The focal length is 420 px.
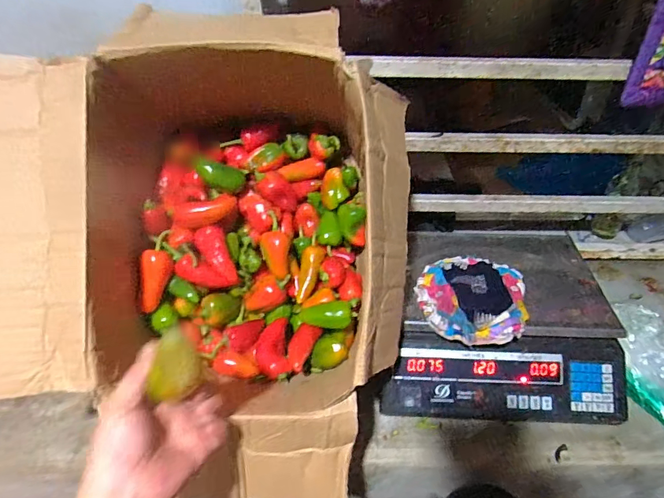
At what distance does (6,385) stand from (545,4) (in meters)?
0.825

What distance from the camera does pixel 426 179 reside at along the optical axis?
38.56 inches

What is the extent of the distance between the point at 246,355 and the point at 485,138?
52.2cm

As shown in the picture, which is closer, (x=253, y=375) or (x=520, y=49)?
(x=253, y=375)

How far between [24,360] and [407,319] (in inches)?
16.99

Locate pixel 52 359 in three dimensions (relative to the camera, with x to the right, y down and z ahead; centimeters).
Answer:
(-26.7, 10.6, 42.3)

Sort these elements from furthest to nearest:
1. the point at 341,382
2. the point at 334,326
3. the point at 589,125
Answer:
the point at 589,125
the point at 334,326
the point at 341,382

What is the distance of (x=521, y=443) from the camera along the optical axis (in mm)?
548

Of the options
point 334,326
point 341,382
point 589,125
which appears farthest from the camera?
point 589,125

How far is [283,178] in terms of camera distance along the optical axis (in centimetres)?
62.2

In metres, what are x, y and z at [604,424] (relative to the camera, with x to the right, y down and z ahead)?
(0.374, 0.240, 0.549)

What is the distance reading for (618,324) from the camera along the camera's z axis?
0.550m

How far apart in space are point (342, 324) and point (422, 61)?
412 mm

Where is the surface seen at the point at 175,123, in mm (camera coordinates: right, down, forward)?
(-213, -173, 596)

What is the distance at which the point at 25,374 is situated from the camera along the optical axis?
41.7cm

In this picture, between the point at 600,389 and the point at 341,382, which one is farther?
the point at 600,389

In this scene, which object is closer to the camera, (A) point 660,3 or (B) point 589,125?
(A) point 660,3

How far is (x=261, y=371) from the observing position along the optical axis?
0.552 metres

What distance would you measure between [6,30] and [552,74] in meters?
0.840

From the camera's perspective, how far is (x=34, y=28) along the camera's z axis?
0.672 metres

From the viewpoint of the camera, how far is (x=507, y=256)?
70.0cm

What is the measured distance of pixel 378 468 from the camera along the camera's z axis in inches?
21.41

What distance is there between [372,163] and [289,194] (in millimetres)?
220
